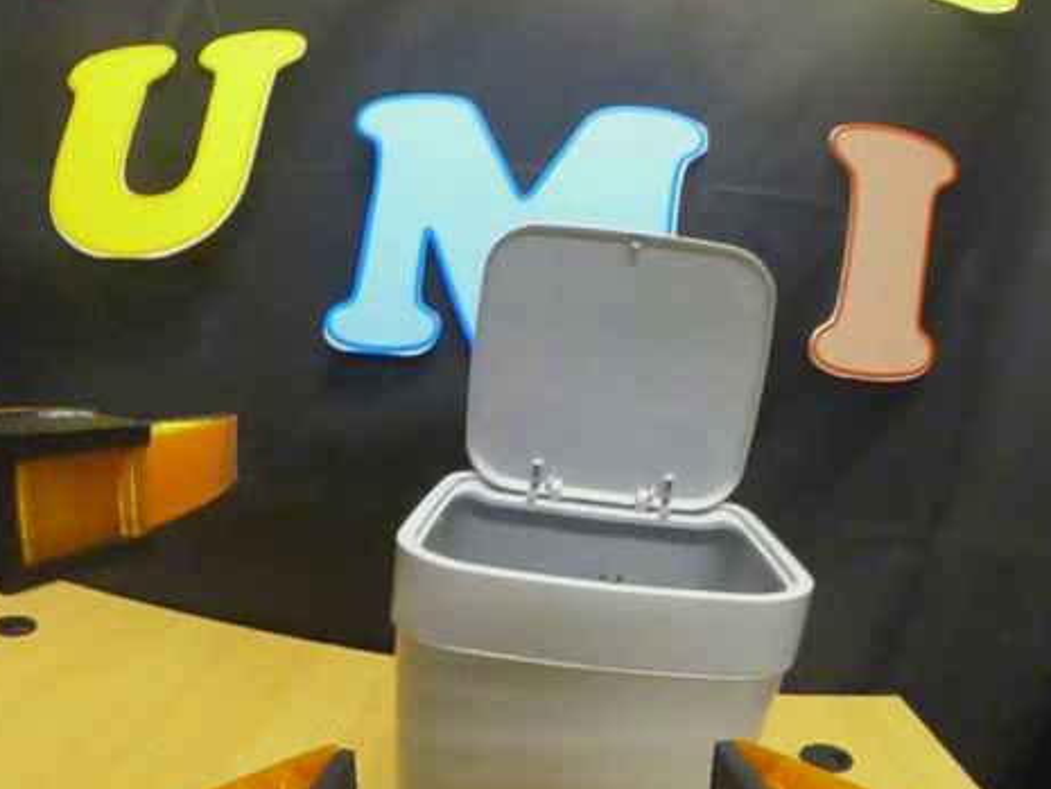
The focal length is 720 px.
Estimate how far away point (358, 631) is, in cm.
72.7
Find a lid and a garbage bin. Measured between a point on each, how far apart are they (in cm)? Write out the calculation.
Lid: pixel (622, 313), depth: about 44.5 cm
Garbage bin: pixel (663, 561), depth: about 48.8 cm
Difference in the image plane: about 19.0 cm
Depth difference = 48.8 - 44.5 = 4.3 cm
Straight-line distance = sqrt(difference in the image plane^2 + depth difference^2) = sqrt(19.0^2 + 4.3^2) = 19.5 cm
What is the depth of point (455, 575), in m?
0.299
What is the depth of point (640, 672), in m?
0.300
